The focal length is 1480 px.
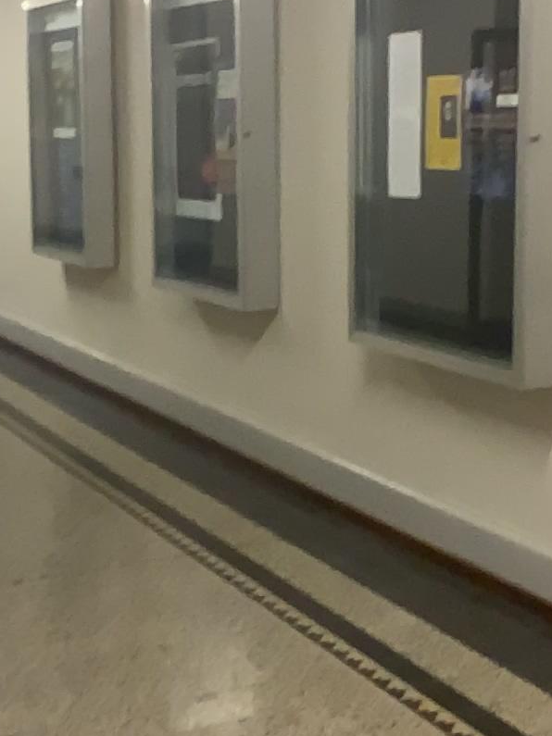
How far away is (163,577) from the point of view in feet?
16.4

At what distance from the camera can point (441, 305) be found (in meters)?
4.87

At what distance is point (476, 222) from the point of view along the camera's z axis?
467 centimetres

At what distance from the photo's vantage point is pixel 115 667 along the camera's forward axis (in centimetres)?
416

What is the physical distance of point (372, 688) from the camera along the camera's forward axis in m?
3.99
